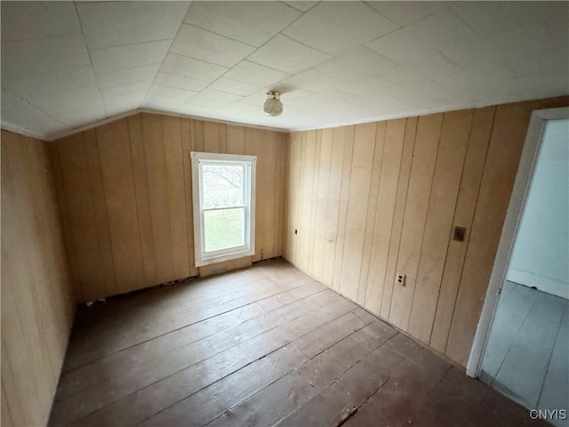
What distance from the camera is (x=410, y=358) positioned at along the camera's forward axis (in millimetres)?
2098

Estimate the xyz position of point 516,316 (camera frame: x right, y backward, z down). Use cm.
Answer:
(263, -272, 116)

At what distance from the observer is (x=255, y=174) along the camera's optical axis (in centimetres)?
351

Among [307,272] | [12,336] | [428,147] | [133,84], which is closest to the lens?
[12,336]

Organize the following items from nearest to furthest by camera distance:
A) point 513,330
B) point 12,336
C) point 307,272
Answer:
1. point 12,336
2. point 513,330
3. point 307,272

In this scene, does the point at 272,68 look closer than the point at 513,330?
Yes

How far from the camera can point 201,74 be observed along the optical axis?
1.43 m

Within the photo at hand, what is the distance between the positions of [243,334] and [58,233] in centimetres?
196

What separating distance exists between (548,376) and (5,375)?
11.6ft

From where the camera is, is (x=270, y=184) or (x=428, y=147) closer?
(x=428, y=147)

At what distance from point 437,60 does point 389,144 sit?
1.29 m

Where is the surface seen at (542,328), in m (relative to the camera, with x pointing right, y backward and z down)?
(2.70, -2.52, 1.20)

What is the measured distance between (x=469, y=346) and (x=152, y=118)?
3.73m

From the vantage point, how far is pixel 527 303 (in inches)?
118

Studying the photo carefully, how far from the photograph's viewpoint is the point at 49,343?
1.65 meters

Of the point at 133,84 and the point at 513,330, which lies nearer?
the point at 133,84

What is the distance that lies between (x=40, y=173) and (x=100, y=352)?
154cm

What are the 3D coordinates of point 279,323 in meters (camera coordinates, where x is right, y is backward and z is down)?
(-0.05, -2.48, 1.13)

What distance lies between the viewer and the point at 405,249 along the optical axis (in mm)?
2318

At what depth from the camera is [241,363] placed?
197 cm

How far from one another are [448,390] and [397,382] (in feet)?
1.20

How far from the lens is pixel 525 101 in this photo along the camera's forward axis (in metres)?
1.57

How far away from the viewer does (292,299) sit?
2.93m
